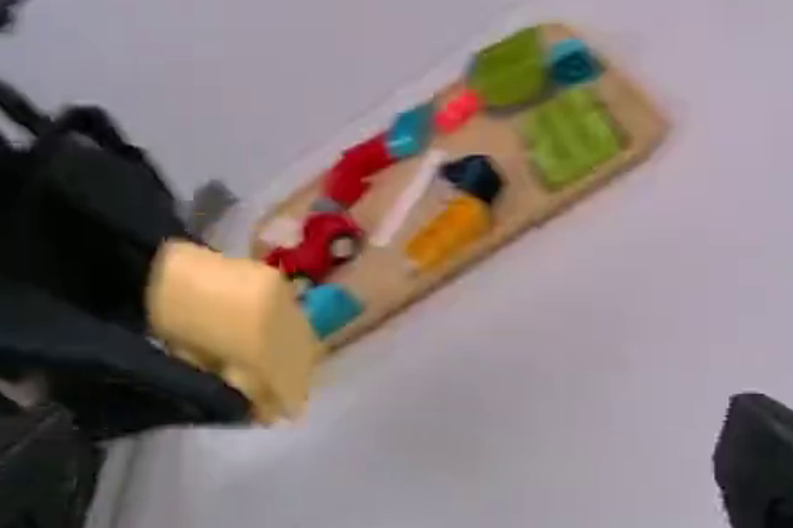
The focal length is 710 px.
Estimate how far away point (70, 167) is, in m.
0.20
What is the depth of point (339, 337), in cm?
51.2
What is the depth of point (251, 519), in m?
0.44
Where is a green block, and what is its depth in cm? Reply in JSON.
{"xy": [507, 74], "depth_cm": 57.9}
